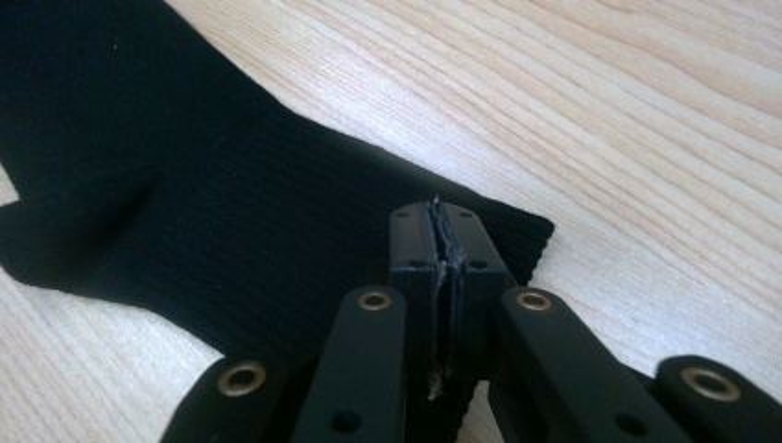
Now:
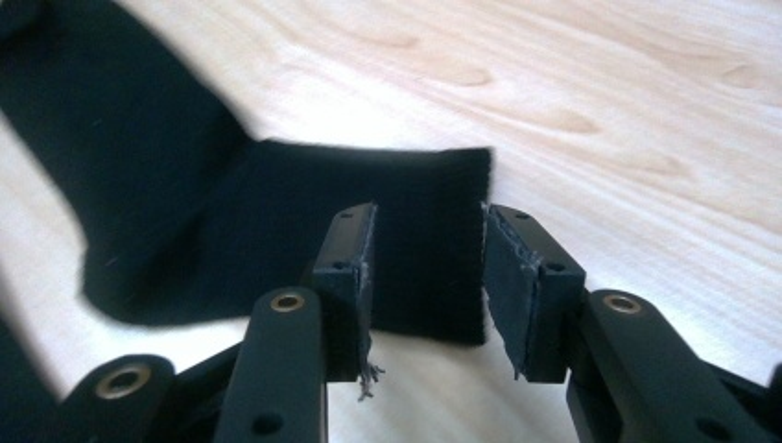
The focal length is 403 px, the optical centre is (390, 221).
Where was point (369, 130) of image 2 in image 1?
out of view
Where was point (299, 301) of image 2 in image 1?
on the gripper
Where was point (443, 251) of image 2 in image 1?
out of view
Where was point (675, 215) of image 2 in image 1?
out of view
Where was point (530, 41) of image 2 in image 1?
out of view
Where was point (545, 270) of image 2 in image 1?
on the gripper
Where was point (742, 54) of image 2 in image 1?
out of view
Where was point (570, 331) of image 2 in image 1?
on the gripper
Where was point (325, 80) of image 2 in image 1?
out of view
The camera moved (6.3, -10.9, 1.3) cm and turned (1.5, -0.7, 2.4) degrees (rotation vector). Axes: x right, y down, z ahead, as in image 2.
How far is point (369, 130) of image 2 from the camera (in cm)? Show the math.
Match in image 1: out of view, so can't triangulate
Estimated depth ≈ 17.5 cm
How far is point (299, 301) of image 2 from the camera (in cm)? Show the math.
Match in image 1: it moves with the camera, so can't triangulate
Estimated depth ≈ 7.1 cm
